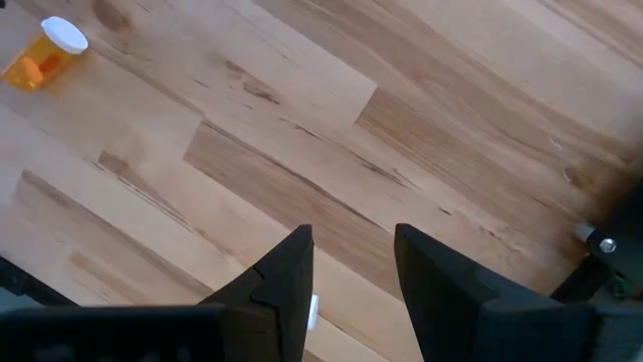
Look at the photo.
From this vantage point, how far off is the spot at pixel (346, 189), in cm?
25.1 centimeters
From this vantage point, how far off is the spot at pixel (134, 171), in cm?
26.8 centimeters
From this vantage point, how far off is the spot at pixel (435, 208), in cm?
24.7 centimeters
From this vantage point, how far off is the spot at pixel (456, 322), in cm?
6.7 centimeters
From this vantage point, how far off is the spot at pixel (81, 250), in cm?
29.1 centimeters
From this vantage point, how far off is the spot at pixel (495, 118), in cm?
22.9 centimeters
